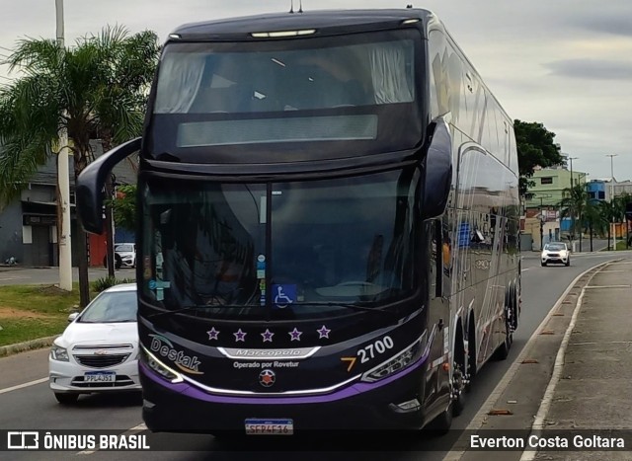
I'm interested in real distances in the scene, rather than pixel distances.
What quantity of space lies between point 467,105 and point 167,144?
14.8 ft

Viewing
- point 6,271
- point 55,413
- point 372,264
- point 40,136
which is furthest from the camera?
point 6,271

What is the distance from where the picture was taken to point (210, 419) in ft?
25.8

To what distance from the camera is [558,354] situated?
15352 millimetres

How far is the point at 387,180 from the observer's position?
8039 millimetres

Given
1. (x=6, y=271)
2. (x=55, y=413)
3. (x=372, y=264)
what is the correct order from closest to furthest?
1. (x=372, y=264)
2. (x=55, y=413)
3. (x=6, y=271)

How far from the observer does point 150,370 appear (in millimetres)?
8133

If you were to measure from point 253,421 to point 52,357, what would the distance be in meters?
5.63

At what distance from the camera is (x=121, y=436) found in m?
10.2

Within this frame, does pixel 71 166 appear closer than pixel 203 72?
No

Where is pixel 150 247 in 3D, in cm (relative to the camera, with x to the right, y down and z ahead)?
(-142, 14, 837)

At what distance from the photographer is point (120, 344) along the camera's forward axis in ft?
40.6

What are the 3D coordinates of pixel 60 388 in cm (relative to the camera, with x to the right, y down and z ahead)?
(-323, 200, 1234)

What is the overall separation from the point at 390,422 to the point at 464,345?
309 centimetres

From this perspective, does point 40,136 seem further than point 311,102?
Yes

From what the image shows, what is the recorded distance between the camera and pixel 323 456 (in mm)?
8945

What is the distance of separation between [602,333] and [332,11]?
11630 millimetres

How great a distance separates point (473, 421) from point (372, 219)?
3577mm

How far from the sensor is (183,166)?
8.27m

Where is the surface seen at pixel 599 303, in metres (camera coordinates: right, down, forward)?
(7.93, 2.04, 27.25)

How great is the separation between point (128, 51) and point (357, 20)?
18756mm

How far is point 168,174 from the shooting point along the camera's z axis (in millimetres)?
8289

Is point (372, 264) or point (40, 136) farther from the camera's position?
point (40, 136)
